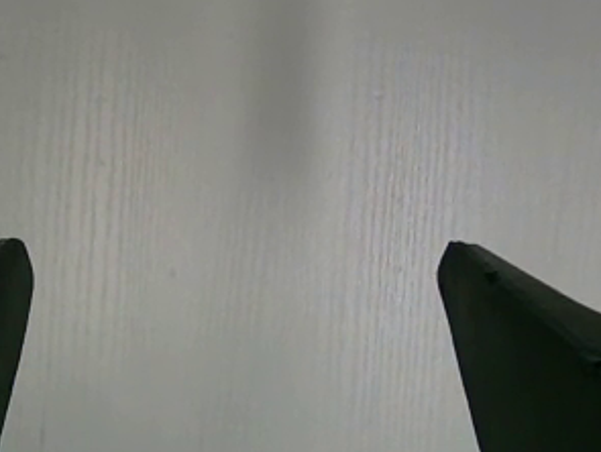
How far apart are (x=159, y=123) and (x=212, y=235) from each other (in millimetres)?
50

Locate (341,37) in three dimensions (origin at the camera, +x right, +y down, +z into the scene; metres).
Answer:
(0.016, -0.073, 0.305)

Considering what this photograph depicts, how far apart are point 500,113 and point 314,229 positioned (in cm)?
8.6

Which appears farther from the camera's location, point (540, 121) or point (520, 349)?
point (540, 121)

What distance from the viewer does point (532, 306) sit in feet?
0.377

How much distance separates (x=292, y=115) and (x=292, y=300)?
7.5 cm

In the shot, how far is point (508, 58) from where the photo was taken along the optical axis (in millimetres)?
310

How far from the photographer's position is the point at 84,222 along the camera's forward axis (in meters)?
0.317

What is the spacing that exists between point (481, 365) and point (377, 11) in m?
0.198

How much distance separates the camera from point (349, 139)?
1.030 feet

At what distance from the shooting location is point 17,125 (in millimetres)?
308

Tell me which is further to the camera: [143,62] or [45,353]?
[45,353]

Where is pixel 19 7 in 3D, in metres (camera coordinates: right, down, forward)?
(-0.110, -0.085, 0.298)

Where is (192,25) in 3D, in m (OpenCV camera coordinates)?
(-0.042, -0.078, 0.302)

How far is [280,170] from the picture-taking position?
0.315 meters

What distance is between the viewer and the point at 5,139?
1.012 feet

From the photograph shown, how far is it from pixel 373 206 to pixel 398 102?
42 mm

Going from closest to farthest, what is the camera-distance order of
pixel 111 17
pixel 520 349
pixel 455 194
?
pixel 520 349 < pixel 111 17 < pixel 455 194

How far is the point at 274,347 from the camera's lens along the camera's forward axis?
331 mm

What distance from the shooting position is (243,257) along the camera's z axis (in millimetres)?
322

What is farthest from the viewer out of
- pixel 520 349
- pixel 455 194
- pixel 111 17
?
pixel 455 194

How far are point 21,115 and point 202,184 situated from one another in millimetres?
77
